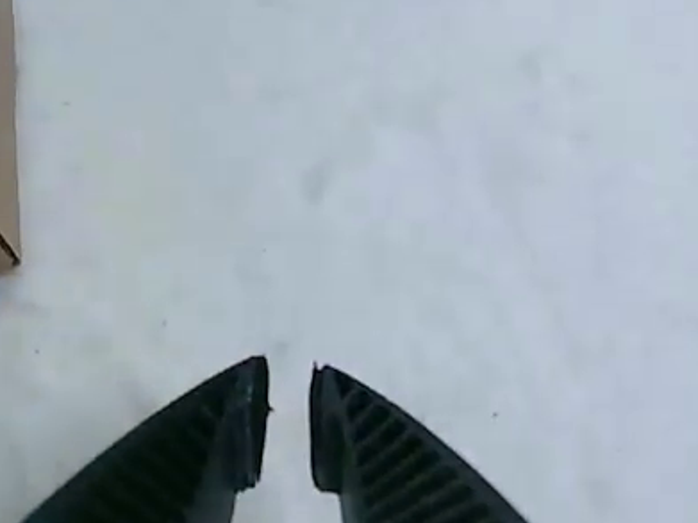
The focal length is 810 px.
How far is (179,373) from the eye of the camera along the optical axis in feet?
0.614

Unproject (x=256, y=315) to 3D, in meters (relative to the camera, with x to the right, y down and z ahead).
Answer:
(-0.022, 0.013, 0.191)

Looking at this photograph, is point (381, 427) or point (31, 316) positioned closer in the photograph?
point (381, 427)

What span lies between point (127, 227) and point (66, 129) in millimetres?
40

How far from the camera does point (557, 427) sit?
0.578ft

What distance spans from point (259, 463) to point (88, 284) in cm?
8.9

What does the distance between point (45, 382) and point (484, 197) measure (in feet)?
0.380

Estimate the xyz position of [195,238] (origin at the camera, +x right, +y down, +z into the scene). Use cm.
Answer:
(-3.8, -0.6, 20.1)

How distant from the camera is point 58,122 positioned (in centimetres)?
22.5

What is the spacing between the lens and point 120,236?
0.203 metres

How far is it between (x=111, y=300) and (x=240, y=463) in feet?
0.285

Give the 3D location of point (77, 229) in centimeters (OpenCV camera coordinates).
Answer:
(-7.0, -0.8, 20.6)

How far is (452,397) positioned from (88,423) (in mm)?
83

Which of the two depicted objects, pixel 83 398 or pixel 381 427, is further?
pixel 83 398

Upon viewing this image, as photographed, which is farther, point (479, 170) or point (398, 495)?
point (479, 170)

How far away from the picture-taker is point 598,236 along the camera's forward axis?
19.9 cm

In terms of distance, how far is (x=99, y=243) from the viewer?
203mm

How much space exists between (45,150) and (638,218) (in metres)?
0.156

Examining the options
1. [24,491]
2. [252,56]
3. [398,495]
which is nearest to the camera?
[398,495]

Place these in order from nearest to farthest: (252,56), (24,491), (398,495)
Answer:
(398,495)
(24,491)
(252,56)

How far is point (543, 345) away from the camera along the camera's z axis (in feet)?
0.610

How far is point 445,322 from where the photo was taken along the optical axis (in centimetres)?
18.9

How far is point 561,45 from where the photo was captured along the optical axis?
0.748 ft
